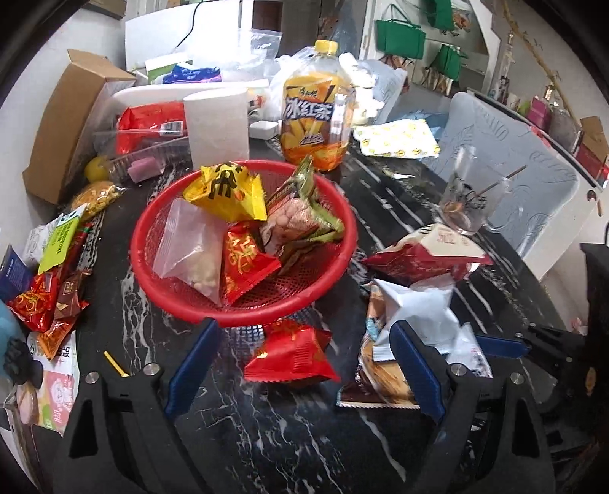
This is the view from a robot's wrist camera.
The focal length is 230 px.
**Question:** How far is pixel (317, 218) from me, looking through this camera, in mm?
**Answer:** Roughly 164 millimeters from the viewpoint.

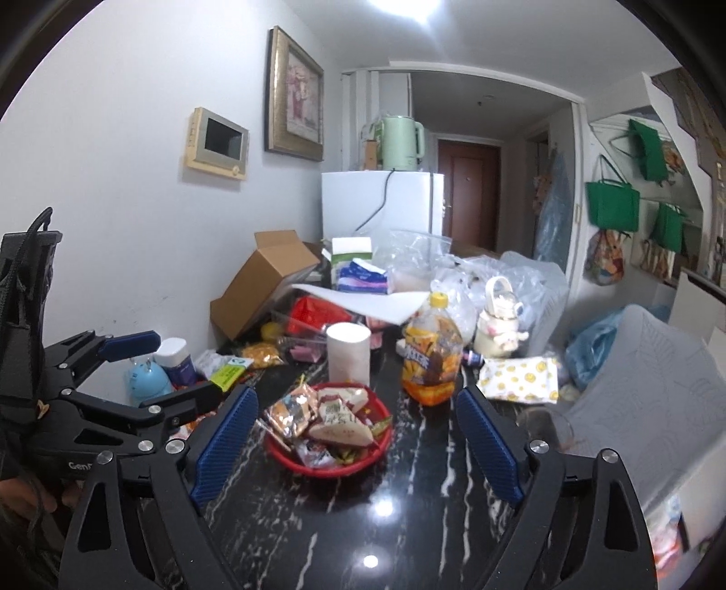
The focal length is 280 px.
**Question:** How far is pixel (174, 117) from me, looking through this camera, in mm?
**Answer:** Roughly 390 millimeters from the viewpoint.

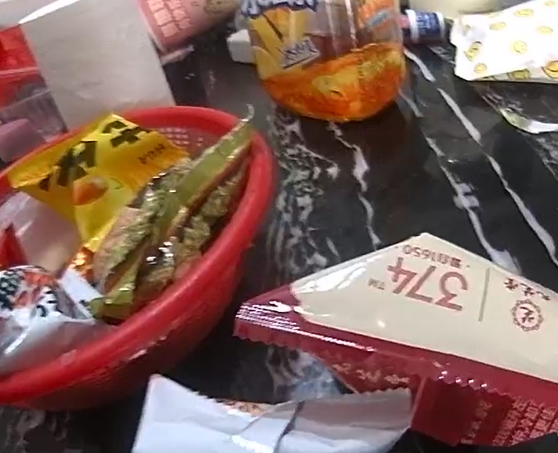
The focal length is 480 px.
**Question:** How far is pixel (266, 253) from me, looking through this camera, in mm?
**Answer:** Roughly 231 millimeters from the viewpoint.

